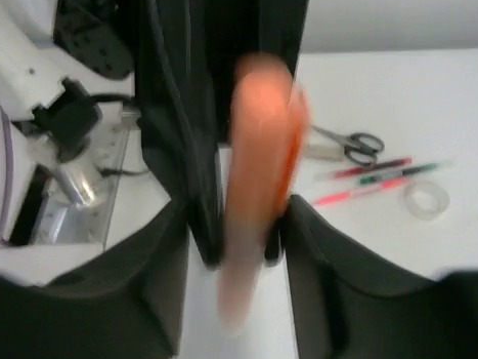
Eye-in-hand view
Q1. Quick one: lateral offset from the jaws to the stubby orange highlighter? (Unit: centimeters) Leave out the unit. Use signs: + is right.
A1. 0.8

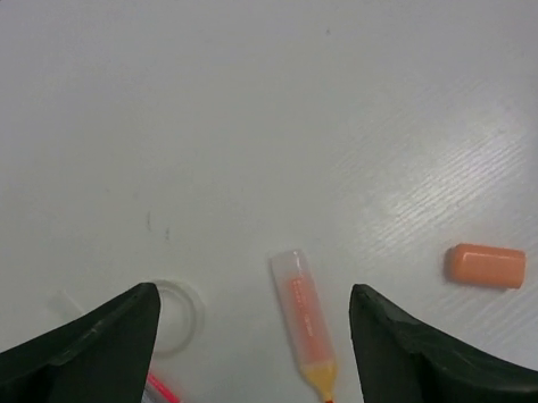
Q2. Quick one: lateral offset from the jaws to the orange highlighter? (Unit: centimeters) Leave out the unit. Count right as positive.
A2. 2.6

